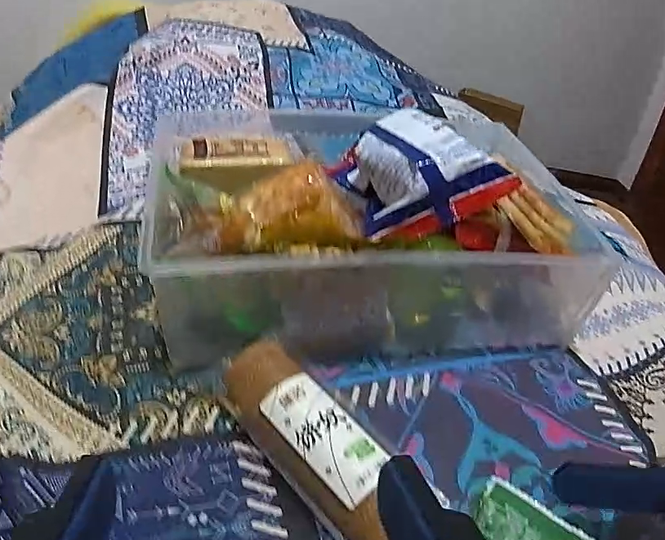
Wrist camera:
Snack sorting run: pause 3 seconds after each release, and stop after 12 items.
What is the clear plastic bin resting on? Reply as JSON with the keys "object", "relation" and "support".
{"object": "clear plastic bin", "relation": "on", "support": "patterned bedspread"}

Depth estimate for the brown biscuit roll @ (313, 454), please. No need to be exact.
7 in

How far does point (569, 80) lie from the point of view of this shot? No need to be exact.
67 in

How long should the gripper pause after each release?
It should pause for 3 seconds after each release.

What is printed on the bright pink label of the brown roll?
The label is white, with dark Chinese characters.

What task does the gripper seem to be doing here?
Sorting packaged snacks with a bin

